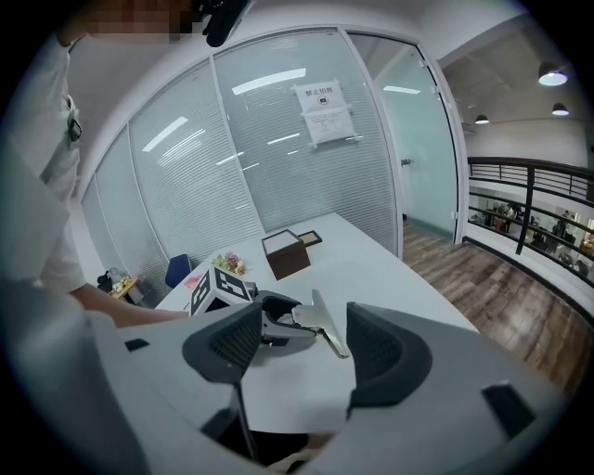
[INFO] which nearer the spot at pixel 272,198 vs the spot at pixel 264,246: The spot at pixel 264,246.
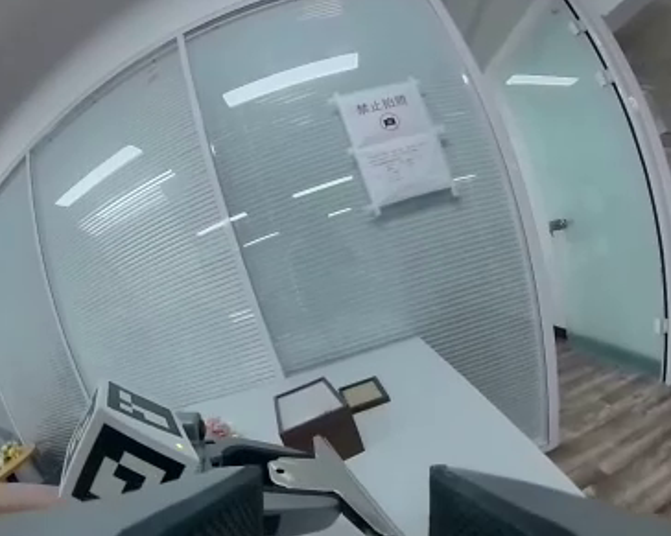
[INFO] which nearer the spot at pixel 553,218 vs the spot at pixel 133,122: The spot at pixel 133,122.
